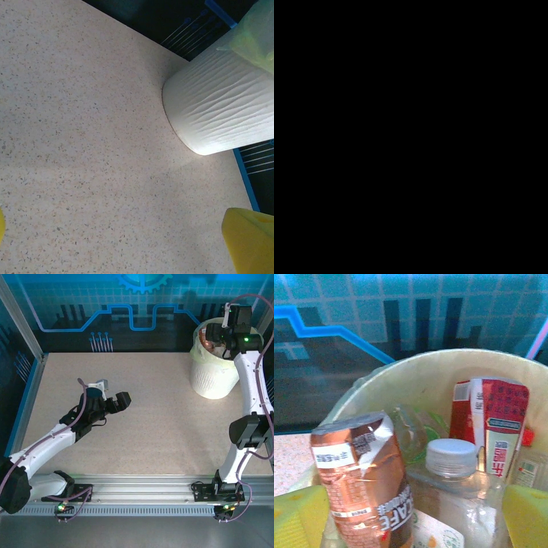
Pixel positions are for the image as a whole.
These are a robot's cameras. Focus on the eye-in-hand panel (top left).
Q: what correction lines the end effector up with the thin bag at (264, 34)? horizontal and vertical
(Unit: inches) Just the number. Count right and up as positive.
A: [8.9, 2.3]
